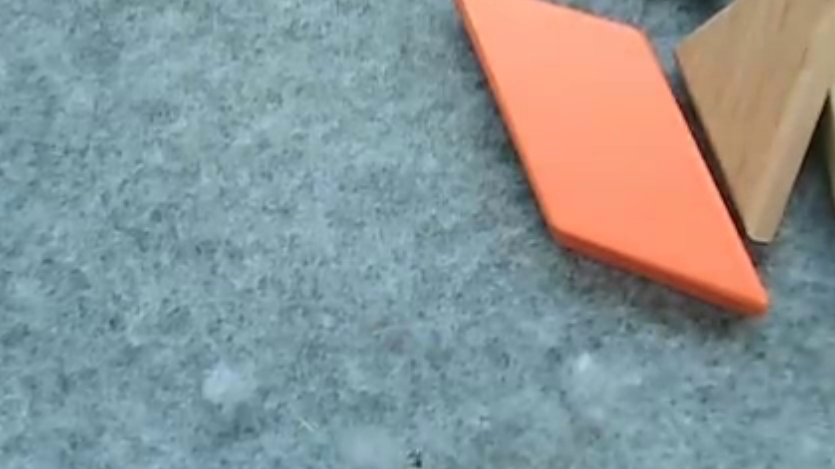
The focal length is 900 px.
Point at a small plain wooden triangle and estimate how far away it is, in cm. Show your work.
Pixel: (762, 62)
Edges: (702, 26), (834, 77)
Size in the image = sqrt((834 - 702)^2 + (77 - 26)^2) = 142 px
True size: about 2.2 cm
Distance from the camera = focal length * true size / size in the image = 900 * 2.2 / 142 = 13.9 cm
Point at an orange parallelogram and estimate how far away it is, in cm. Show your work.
Pixel: (620, 180)
Edges: (531, 179), (679, 110)
Size in the image = sqrt((679 - 531)^2 + (179 - 110)^2) = 163 px
True size: about 2.5 cm
Distance from the camera = focal length * true size / size in the image = 900 * 2.5 / 163 = 13.8 cm
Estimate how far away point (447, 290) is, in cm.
15.3
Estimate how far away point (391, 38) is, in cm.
16.4
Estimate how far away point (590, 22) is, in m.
0.147
